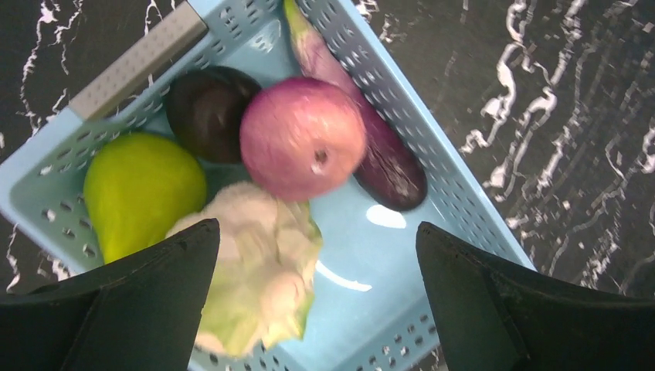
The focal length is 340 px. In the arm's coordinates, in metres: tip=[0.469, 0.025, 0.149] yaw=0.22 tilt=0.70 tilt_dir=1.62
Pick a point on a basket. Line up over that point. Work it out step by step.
Basket: at (371, 331)
Where the gripper would land: (304, 202)
Offset right in the picture ≈ 0.070 m
Offset up in the picture ≈ -0.144 m
Picture right, in the arm's axes = (cos(yaw), sin(yaw)) = (cos(0.22), sin(0.22)) = (0.976, 0.218)
Picture up, in the arm's axes = (-sin(yaw), cos(yaw)) = (-0.218, 0.976)
Move = offset right · picture right + offset up · picture up = 0.070 · (0.976, 0.218) + (-0.144) · (-0.218, 0.976) = (0.100, -0.125) m
Target = tip + move = (0.469, 0.025) + (0.100, -0.125) = (0.569, -0.100) m
Length of the move = √(0.100² + (-0.125)²) = 0.160 m
Lined up already (within 0.02 m)? 0.160 ≥ 0.02, so no
